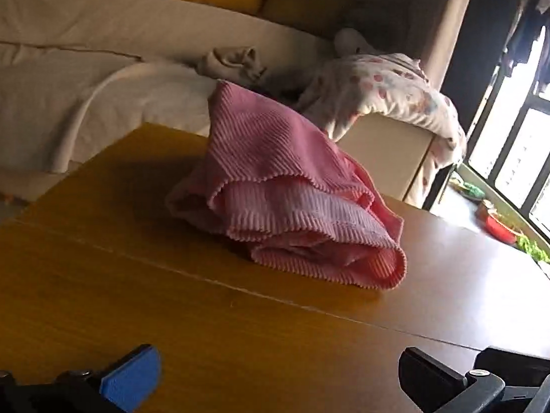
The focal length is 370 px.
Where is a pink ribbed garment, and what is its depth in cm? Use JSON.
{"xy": [291, 198], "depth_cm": 21.7}
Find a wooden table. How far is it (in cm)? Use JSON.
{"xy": [86, 289], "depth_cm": 17.6}
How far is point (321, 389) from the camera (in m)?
0.174
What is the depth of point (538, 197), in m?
2.422
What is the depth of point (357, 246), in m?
0.249
